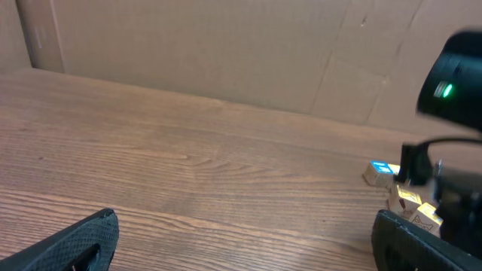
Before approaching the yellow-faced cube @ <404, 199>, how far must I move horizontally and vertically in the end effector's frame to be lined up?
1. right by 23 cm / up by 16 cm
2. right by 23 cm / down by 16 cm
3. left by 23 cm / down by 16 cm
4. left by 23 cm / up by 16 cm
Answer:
2
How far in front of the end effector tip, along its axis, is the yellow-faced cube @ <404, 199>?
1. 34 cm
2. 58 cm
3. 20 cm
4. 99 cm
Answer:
3
